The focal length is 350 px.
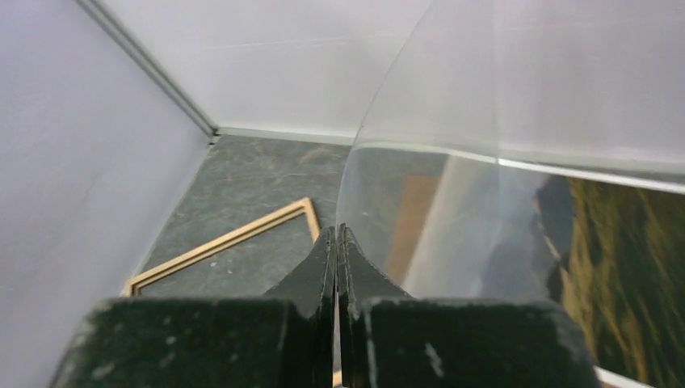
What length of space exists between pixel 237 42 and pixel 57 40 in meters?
0.333

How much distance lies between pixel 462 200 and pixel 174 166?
70.9 cm

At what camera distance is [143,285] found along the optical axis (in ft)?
2.427

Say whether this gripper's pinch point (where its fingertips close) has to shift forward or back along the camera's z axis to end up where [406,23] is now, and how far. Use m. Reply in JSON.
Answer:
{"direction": "forward", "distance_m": 0.343}

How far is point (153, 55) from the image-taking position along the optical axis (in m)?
0.775

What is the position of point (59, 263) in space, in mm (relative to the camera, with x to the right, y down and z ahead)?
(-567, 137, 697)

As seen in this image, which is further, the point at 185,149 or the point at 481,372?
the point at 185,149

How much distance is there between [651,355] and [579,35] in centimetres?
39.6

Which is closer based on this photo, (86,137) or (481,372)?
(481,372)

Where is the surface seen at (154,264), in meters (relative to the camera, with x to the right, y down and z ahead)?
(-0.407, 0.152, 0.761)

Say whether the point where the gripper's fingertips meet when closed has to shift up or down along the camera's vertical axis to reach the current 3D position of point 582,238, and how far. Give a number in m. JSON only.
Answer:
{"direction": "down", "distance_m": 0.047}

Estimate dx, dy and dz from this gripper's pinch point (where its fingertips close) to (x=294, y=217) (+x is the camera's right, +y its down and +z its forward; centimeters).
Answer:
(-9.1, 2.9, 55.1)

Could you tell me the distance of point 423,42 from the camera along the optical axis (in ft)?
1.650

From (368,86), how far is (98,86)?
0.555 m

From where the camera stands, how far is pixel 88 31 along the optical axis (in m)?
0.682

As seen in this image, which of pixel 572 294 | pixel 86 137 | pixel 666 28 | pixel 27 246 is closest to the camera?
pixel 666 28

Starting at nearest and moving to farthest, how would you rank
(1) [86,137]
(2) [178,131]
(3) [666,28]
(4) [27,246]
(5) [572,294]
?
(3) [666,28]
(5) [572,294]
(4) [27,246]
(1) [86,137]
(2) [178,131]

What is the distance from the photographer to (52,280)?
690 millimetres

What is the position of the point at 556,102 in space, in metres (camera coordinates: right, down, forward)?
(0.320, -0.138, 0.515)

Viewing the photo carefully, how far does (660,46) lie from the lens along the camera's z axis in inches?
15.87

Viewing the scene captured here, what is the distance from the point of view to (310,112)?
75.4 cm

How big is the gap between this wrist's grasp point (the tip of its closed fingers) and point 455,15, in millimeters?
422

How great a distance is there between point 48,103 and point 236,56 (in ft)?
1.163

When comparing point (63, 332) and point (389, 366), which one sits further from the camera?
point (63, 332)

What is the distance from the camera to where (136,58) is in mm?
759

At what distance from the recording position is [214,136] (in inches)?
37.91

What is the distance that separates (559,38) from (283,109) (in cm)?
52.7
